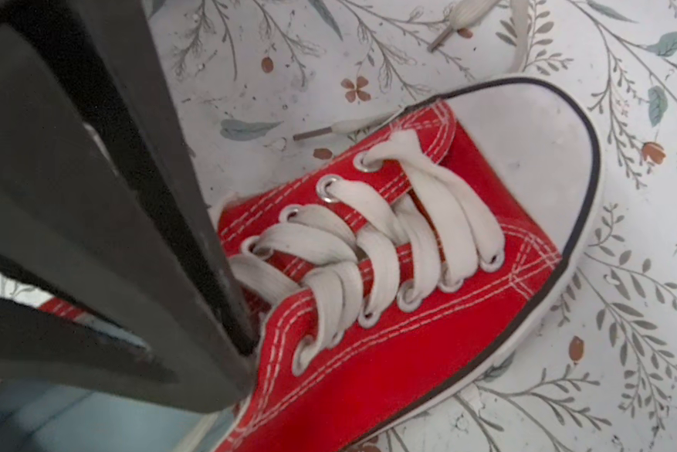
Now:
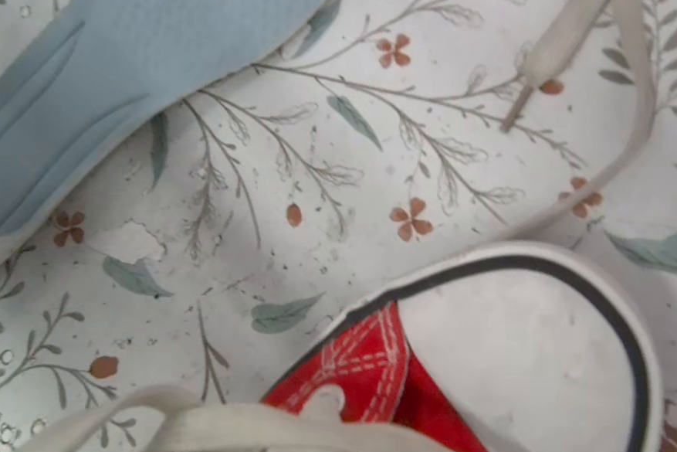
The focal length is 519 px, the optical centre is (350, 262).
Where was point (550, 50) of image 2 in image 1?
[467, 9]
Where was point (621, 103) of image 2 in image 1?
[506, 55]
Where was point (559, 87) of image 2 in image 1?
[469, 34]
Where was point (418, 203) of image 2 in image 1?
[362, 80]
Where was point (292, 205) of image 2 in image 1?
[267, 58]
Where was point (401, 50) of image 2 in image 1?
out of view
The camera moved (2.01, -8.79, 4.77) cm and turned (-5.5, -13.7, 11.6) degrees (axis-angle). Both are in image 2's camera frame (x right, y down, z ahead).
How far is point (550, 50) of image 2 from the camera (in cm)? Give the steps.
In image 1: (467, 9)
Lens distortion: small, but non-square pixels can throw off triangulation
Depth ≈ 18.0 cm
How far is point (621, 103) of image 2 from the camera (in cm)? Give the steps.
In image 1: (506, 55)
Lens distortion: small, but non-square pixels can throw off triangulation
Depth ≈ 17.5 cm
